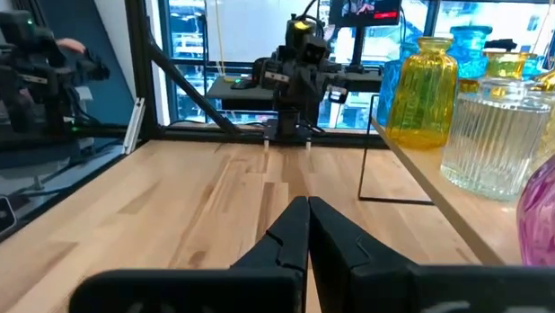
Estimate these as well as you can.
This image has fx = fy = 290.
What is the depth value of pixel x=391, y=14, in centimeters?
Approximately 116.3 cm
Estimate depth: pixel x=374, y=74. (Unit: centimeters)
Approximately 118.9 cm
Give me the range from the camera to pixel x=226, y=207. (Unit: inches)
Approximately 18.4 in
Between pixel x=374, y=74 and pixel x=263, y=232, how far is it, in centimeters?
Approximately 99.2 cm
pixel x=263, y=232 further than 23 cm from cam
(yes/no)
Yes
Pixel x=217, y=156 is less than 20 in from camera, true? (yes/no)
No
